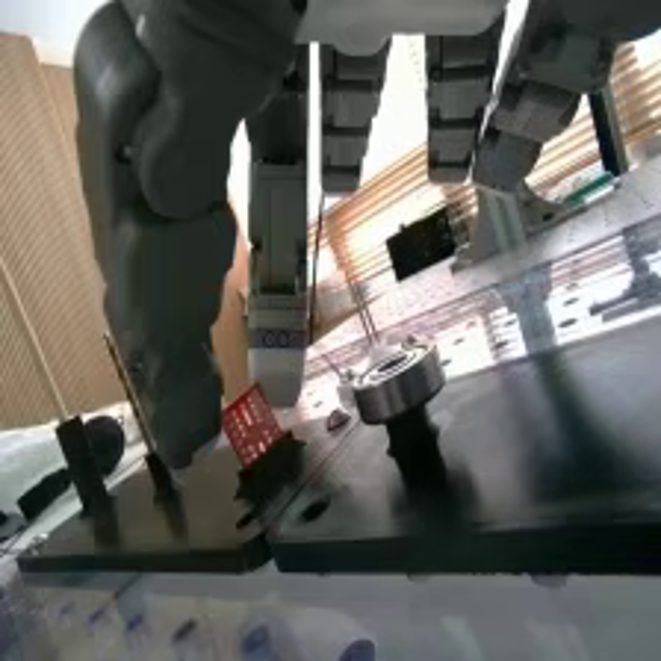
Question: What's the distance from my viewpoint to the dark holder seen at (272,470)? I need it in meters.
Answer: Roughly 0.138m.

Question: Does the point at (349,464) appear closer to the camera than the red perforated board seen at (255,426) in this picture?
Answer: yes

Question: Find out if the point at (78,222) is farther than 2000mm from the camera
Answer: yes

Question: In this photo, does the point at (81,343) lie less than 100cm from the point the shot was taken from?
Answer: no

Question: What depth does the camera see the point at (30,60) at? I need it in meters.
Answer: Its depth is about 2.513m.

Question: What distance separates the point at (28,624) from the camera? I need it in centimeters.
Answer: The camera is 14.7cm from the point at (28,624).

